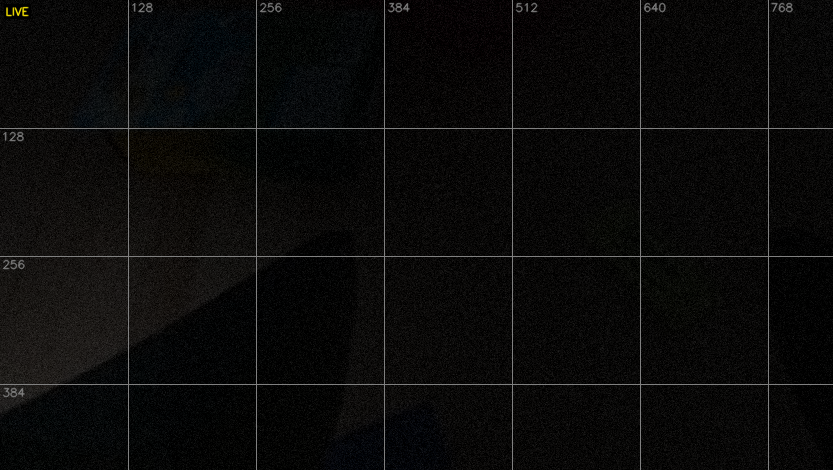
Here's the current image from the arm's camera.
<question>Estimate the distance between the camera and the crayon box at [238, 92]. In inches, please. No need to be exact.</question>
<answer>13 inches</answer>
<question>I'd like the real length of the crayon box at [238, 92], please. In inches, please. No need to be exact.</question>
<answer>5 inches</answer>
